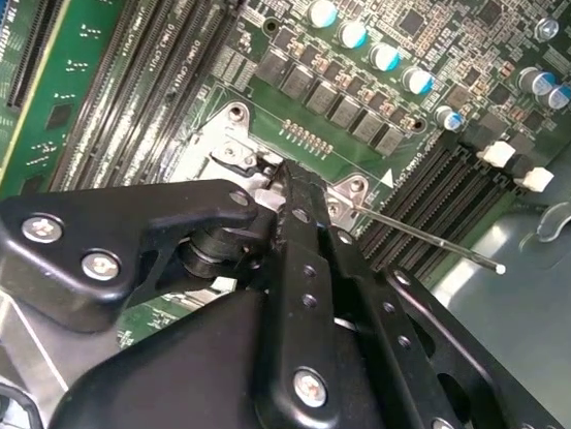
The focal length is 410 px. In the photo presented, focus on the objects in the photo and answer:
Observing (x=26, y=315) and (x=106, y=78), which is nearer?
(x=26, y=315)

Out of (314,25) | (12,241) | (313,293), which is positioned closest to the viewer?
(12,241)

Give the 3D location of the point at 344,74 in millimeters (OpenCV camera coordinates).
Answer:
(21, -50, 147)

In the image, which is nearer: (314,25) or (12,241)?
(12,241)

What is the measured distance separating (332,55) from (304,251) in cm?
7.9

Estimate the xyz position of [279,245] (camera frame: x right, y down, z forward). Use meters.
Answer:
(-0.002, 0.008, 0.102)

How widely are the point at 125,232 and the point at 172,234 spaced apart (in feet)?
0.051

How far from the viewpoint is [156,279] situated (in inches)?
3.79

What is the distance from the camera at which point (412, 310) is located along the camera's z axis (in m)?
0.111

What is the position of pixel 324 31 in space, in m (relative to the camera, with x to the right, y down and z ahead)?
(0.013, -0.063, 0.140)

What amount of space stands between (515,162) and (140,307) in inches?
6.64

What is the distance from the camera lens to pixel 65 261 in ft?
0.209

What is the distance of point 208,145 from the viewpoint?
0.155 metres

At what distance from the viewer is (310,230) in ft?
0.394

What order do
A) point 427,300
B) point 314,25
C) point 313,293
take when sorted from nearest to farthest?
point 313,293, point 427,300, point 314,25

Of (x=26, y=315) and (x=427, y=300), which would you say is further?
(x=427, y=300)

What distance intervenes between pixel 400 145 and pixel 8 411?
268 mm

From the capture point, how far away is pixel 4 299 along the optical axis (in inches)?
2.54

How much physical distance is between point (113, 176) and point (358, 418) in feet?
0.422

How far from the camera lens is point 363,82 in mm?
149

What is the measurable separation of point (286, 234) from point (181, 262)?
0.028 metres

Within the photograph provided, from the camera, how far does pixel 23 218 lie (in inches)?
2.60

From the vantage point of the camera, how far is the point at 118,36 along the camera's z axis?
0.438ft
